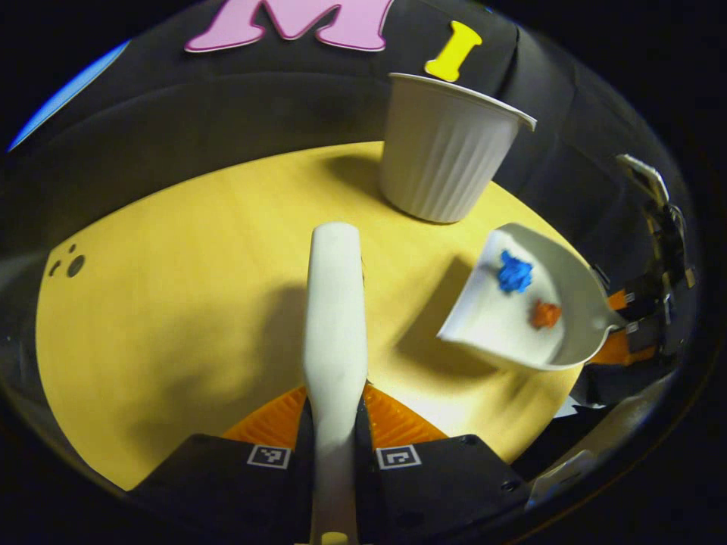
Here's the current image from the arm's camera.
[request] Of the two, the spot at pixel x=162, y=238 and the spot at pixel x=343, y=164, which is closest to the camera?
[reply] spot at pixel x=162, y=238
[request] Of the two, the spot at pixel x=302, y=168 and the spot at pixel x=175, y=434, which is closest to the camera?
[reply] spot at pixel x=175, y=434
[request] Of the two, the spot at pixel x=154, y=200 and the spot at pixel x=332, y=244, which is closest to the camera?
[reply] spot at pixel x=332, y=244
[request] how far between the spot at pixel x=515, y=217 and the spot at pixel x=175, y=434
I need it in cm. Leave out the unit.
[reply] 72.0
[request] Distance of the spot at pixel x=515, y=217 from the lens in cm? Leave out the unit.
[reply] 47.9
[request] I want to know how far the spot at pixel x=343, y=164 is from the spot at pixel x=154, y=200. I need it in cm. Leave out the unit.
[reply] 38.2
